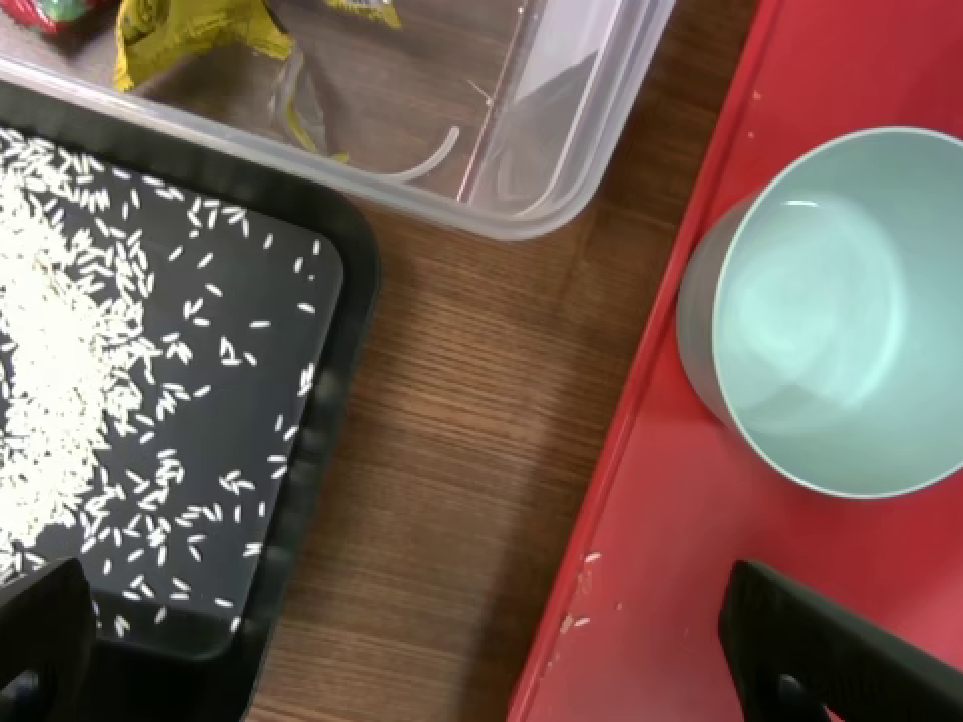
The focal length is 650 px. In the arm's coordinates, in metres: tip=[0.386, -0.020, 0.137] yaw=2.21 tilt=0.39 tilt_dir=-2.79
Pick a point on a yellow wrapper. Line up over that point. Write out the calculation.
Yellow wrapper: at (173, 31)
Where the gripper would land: (363, 421)
Error right in the image ≈ -0.055 m
Error up in the image ≈ 0.118 m
Image right, in the arm's axes = (cos(yaw), sin(yaw)) = (cos(2.21), sin(2.21)) = (-0.597, 0.803)
Image up, in the arm's axes = (-sin(yaw), cos(yaw)) = (-0.803, -0.597)
Move = error right · image right + error up · image up = -0.055 · (-0.597, 0.803) + 0.118 · (-0.803, -0.597) = (-0.062, -0.115) m
Target = tip + move = (0.386, -0.020) + (-0.062, -0.115) = (0.324, -0.135) m
Length of the move = √((-0.062)² + (-0.115)²) = 0.131 m
Lined up to begin with (within 0.02 m)? 0.131 ≥ 0.02, so no
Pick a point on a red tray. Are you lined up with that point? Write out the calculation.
Red tray: at (929, 560)
Where the gripper would land: (363, 421)
Error right in the image ≈ 0.241 m
Error up in the image ≈ -0.063 m
Image right, in the arm's axes = (cos(yaw), sin(yaw)) = (cos(2.21), sin(2.21)) = (-0.597, 0.803)
Image up, in the arm's axes = (-sin(yaw), cos(yaw)) = (-0.803, -0.597)
Move = error right · image right + error up · image up = 0.241 · (-0.597, 0.803) + (-0.063) · (-0.803, -0.597) = (-0.093, 0.231) m
Target = tip + move = (0.386, -0.020) + (-0.093, 0.231) = (0.293, 0.211) m
Length of the move = √((-0.093)² + 0.231²) = 0.249 m
Lined up (within 0.02 m)? 0.249 ≥ 0.02, so no
